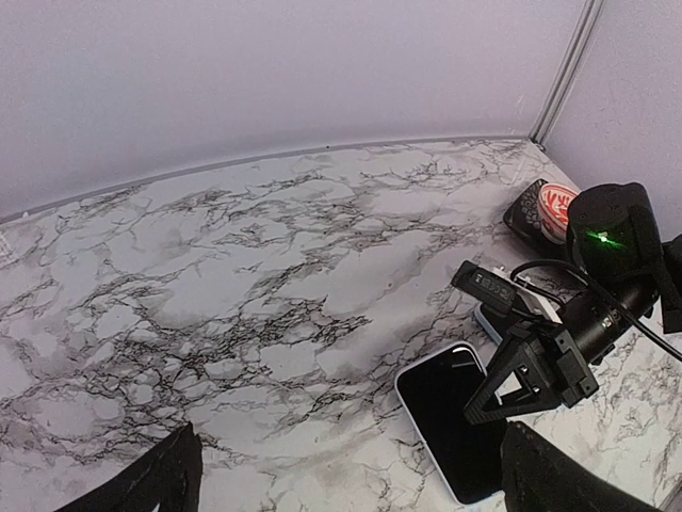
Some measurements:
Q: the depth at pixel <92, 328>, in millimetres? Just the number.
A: 337
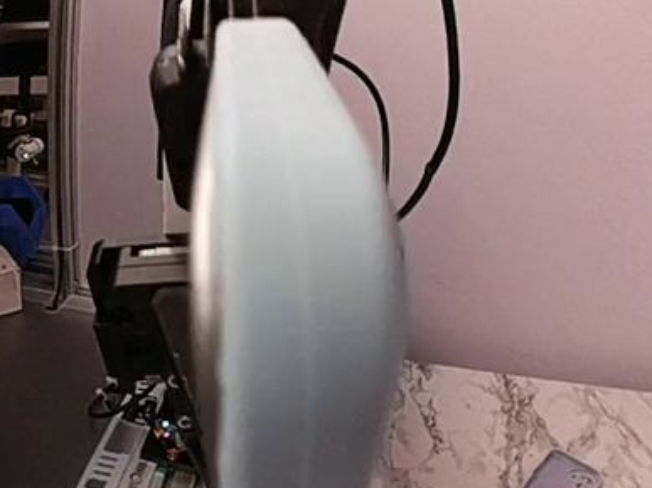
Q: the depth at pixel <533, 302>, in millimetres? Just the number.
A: 807
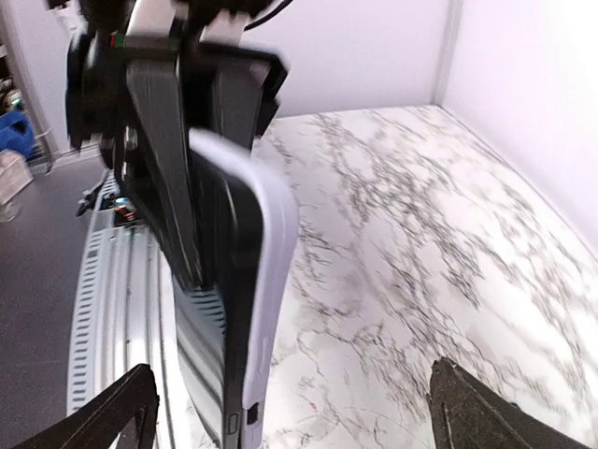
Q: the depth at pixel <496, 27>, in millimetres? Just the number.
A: 545
